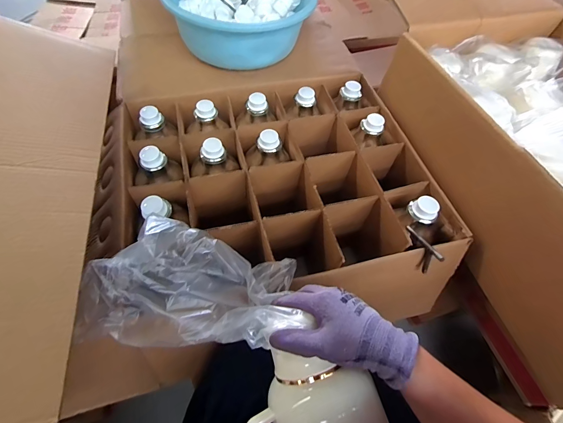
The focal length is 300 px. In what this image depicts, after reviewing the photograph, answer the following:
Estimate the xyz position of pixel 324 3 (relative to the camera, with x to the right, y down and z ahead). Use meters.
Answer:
(0.178, -0.871, 1.246)

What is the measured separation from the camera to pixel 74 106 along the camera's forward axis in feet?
1.588

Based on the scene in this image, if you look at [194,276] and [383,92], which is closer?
[194,276]

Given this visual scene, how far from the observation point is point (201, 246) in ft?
1.337

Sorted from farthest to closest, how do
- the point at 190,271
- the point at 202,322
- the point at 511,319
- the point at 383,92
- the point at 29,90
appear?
the point at 383,92, the point at 511,319, the point at 29,90, the point at 190,271, the point at 202,322

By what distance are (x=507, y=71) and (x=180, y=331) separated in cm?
80.5

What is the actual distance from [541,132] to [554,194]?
137 millimetres

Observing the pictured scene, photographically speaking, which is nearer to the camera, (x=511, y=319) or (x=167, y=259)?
(x=167, y=259)

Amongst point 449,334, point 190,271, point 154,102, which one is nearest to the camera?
point 190,271

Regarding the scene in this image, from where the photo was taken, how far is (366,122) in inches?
25.63

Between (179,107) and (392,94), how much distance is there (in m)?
0.475

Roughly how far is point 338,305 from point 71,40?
0.682m

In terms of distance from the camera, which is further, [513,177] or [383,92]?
[383,92]

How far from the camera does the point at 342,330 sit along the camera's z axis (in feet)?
1.049

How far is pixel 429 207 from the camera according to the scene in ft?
1.785

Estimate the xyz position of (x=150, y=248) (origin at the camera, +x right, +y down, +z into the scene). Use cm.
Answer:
(-16.9, 4.7, 37.4)

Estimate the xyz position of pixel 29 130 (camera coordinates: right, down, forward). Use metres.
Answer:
(-0.382, -0.123, 0.427)

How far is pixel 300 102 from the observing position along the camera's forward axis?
678mm

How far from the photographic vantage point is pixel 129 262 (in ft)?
1.291

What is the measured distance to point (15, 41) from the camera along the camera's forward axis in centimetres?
49.3

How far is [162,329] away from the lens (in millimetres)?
374

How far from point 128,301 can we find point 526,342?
0.608 metres

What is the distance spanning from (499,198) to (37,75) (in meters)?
0.801
